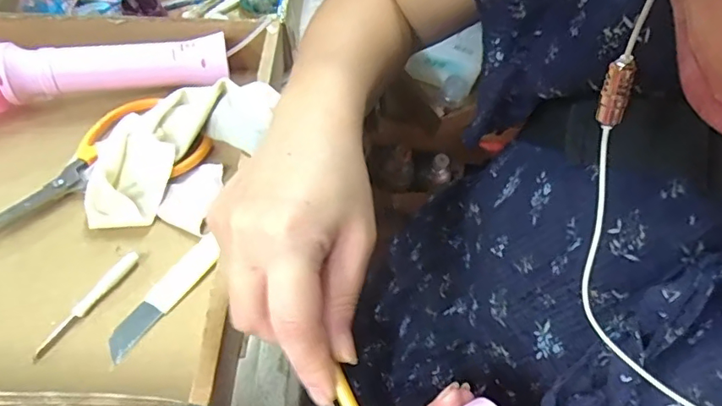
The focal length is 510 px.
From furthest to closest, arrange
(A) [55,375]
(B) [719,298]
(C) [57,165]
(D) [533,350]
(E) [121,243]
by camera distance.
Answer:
1. (C) [57,165]
2. (E) [121,243]
3. (A) [55,375]
4. (D) [533,350]
5. (B) [719,298]

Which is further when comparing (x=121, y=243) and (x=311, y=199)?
(x=121, y=243)

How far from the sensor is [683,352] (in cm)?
20.3

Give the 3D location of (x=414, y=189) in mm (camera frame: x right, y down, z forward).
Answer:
(112, -27, 1058)

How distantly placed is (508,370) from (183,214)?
0.253 meters

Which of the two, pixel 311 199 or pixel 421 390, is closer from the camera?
pixel 311 199

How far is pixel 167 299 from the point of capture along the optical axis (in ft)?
1.118

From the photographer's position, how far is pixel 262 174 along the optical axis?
0.780ft

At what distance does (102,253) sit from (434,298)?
0.241 metres

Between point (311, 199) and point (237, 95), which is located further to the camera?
point (237, 95)

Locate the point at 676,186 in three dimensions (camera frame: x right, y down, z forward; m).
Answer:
(0.133, -0.007, 0.212)

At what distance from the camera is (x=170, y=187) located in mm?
394

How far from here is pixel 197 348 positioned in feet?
1.090

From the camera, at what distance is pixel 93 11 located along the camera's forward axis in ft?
1.755

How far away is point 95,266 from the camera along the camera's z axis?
0.356 m

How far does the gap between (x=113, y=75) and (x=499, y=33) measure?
0.323m

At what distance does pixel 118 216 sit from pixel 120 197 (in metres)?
0.014

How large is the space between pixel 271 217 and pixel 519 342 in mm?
159

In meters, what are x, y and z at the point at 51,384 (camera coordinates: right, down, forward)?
(-0.185, 0.109, 0.303)

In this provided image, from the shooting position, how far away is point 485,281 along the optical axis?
0.975 feet

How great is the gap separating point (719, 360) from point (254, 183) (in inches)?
7.82

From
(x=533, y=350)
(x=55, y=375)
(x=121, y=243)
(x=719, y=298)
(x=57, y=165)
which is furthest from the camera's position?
(x=57, y=165)

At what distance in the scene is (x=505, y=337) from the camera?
290 millimetres
